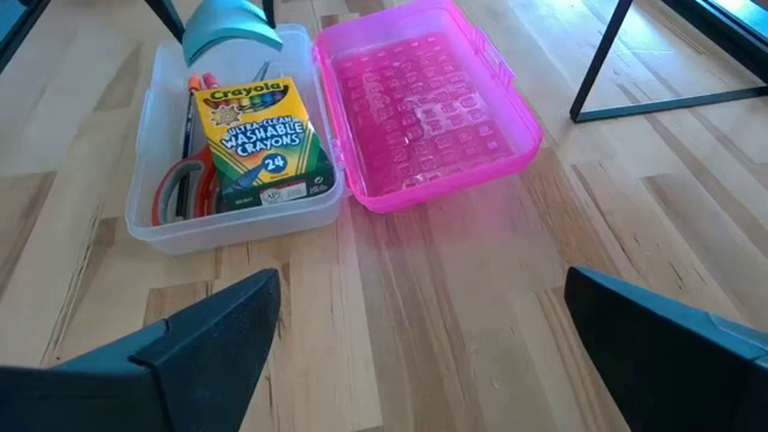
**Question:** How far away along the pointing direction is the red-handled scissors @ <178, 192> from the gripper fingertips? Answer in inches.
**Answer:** 6.6 in.

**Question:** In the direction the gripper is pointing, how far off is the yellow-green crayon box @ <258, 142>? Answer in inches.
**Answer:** 6.4 in.

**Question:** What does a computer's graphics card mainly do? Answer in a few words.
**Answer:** Renders images for display

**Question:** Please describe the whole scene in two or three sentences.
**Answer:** An open plastic case with a clear base and a bright pink lid lies on a light wooden surface. A yellow and green box of Crayola crayons sits in the base beside scissors and other slim items. Dark gripper fingers show at the bottom corners, and thin black metal frames stand near the top.

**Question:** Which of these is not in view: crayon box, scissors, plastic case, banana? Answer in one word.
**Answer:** Banana

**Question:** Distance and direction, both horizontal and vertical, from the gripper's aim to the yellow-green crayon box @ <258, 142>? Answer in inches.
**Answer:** 3.9 in left, 0.5 in up.

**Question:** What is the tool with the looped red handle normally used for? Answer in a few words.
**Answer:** Cutting paper

